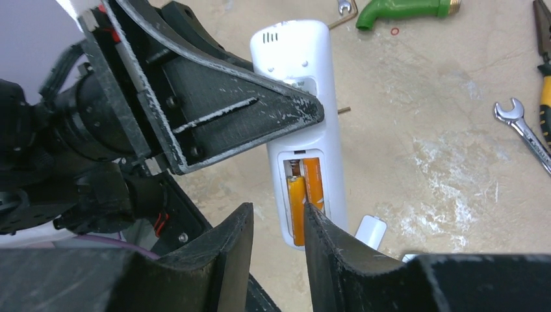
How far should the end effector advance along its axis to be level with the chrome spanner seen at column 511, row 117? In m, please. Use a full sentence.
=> The remaining forward travel before the fingers are even with the chrome spanner seen at column 511, row 117 is 0.140 m.
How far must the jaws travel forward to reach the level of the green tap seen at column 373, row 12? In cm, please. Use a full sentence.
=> Moving straight along its axis, the tool tip reaches the level of the green tap seen at column 373, row 12 after 26.0 cm.
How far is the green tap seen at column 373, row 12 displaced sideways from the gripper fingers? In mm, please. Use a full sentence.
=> The side-to-side move that centers the gripper on the green tap seen at column 373, row 12 is 109 mm to the right.
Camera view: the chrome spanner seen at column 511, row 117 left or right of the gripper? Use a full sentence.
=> The chrome spanner seen at column 511, row 117 lies to the gripper's right.
